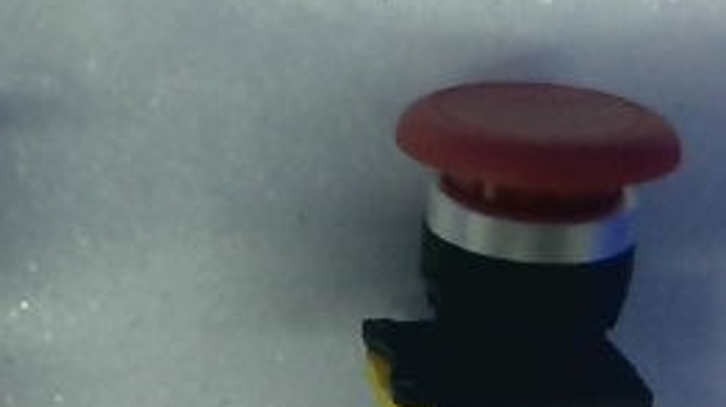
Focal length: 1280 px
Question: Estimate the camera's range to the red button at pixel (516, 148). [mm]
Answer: roughly 177 millimeters

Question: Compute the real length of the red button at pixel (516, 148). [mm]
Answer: roughly 38 millimeters

